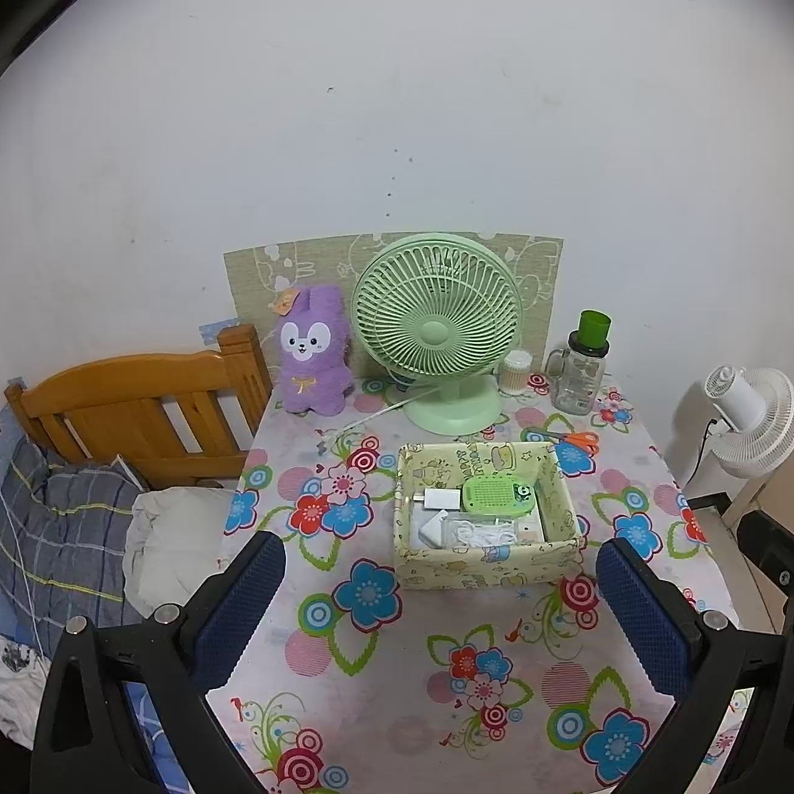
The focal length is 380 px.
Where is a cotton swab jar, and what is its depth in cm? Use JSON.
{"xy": [517, 371], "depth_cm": 66.9}
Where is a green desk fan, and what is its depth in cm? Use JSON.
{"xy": [437, 324], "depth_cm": 43.9}
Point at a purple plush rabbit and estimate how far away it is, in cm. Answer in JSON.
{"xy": [315, 352], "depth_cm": 59.2}
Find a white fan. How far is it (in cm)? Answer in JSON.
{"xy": [752, 416], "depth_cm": 65.0}
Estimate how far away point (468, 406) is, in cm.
64.9
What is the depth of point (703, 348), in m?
0.757
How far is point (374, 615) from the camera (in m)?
0.398
